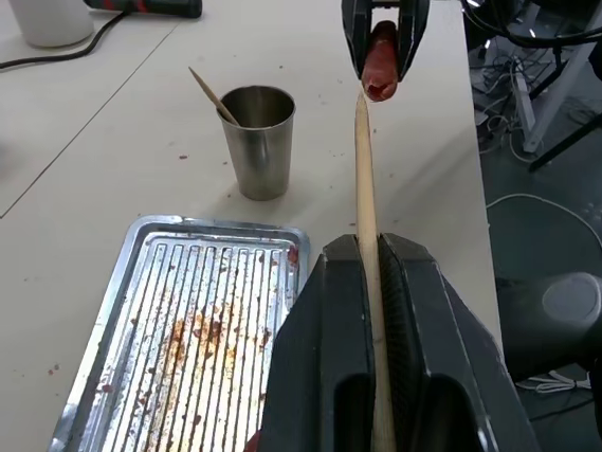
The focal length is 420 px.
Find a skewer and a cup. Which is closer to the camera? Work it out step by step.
Skewer: at (367, 210), depth ≈ 10.2 cm
Cup: at (259, 141), depth ≈ 31.4 cm
Compare the depths: 10.2 < 31.4
Answer: skewer
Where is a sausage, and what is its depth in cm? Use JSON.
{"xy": [381, 67], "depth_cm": 17.4}
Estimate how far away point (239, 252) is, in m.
0.317
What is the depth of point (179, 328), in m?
0.273
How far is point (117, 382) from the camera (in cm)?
24.8
